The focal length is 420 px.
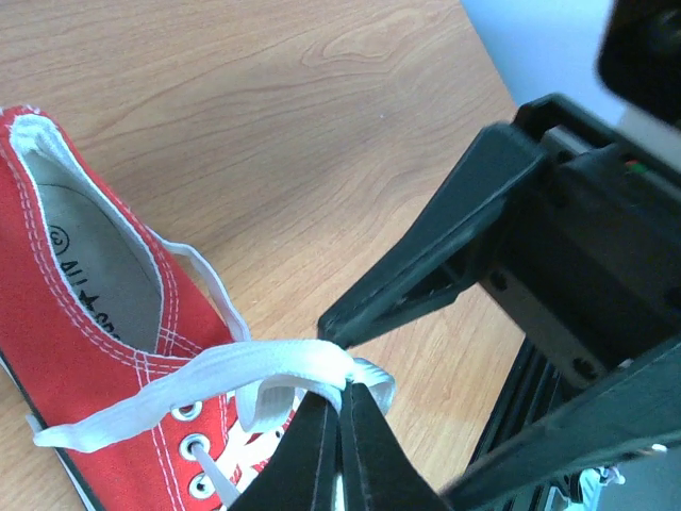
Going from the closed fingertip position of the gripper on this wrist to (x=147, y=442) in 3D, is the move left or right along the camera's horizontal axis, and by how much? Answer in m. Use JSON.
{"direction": "left", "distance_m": 0.063}

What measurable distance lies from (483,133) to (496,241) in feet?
0.125

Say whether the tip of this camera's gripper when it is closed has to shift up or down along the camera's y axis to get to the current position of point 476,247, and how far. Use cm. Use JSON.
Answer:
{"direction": "up", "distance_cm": 3.8}

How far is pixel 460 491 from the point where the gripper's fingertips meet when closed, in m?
0.031

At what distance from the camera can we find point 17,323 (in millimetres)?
135

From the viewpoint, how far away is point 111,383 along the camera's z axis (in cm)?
13.2

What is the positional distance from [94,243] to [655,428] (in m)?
0.184

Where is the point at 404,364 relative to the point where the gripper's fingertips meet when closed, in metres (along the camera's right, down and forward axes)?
(0.048, 0.042, 0.203)

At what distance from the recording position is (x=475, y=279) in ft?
0.519

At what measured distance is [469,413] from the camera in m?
0.328

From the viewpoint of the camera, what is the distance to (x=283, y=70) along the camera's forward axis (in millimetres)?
297

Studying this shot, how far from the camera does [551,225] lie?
12.7 centimetres

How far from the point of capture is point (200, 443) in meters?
0.144

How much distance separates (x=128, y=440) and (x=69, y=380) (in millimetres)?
27

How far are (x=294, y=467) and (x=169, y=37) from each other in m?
0.263

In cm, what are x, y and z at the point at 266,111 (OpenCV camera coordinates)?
(-4.7, -9.8, 27.7)

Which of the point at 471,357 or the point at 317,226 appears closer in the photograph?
the point at 317,226

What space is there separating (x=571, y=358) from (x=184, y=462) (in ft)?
0.444

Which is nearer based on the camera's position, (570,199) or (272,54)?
(570,199)

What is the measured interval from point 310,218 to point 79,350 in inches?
6.63

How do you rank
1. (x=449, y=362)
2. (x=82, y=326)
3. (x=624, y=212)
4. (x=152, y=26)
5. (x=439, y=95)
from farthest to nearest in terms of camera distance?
(x=439, y=95), (x=449, y=362), (x=152, y=26), (x=82, y=326), (x=624, y=212)

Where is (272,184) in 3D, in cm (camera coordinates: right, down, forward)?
(-4.0, -4.6, 26.5)

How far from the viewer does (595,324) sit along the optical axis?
129 mm

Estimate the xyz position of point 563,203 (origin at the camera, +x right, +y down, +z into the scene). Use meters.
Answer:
(0.066, -0.016, 0.120)

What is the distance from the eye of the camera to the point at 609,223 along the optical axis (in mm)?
110

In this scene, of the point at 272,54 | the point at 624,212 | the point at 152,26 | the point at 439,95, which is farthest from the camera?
the point at 439,95

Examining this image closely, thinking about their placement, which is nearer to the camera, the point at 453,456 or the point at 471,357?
the point at 453,456
